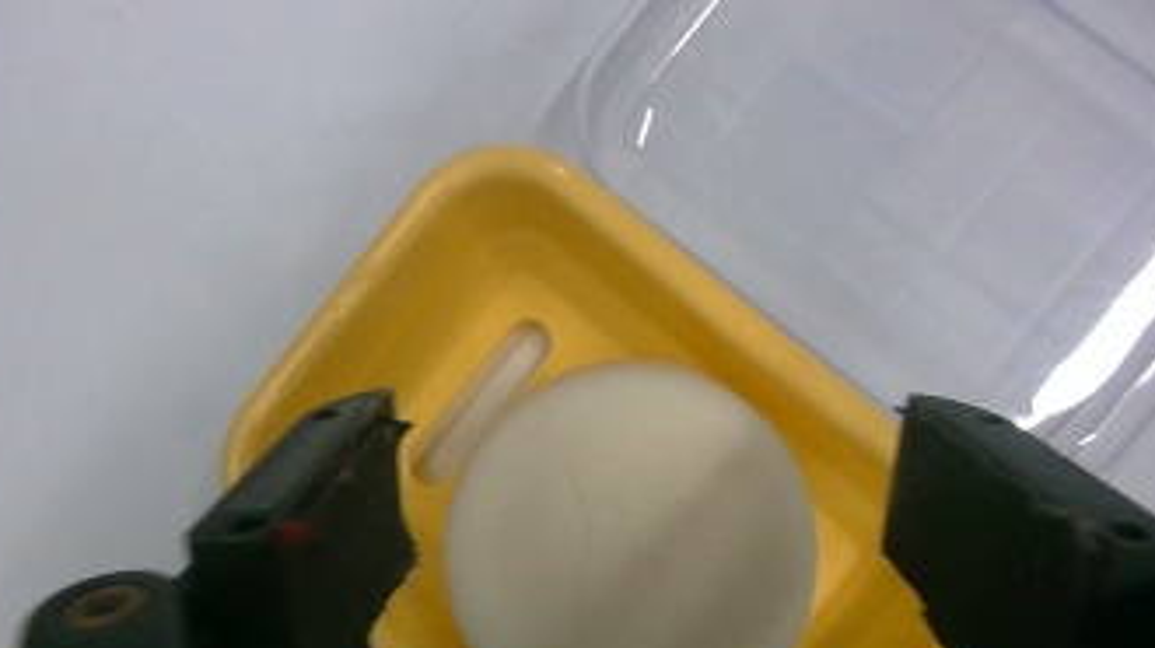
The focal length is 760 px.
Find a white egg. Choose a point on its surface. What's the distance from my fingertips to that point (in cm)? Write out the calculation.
Where the fingertips would meet: pixel (642, 471), depth: about 11.4 cm
White egg: pixel (631, 548), depth: about 12.5 cm
Ahead = object depth - fingertip depth = 12.5 - 11.4 = 1.1 cm
Right of the fingertips: about -0.1 cm
Down from the fingertips: about 1.3 cm
Distance = sqrt(ahead^2 + right^2 + down^2) = sqrt(1.1^2 + (-0.1)^2 + 1.3^2) = 1.7 cm
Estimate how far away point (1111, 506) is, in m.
0.071
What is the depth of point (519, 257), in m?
0.158
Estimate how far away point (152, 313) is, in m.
0.183
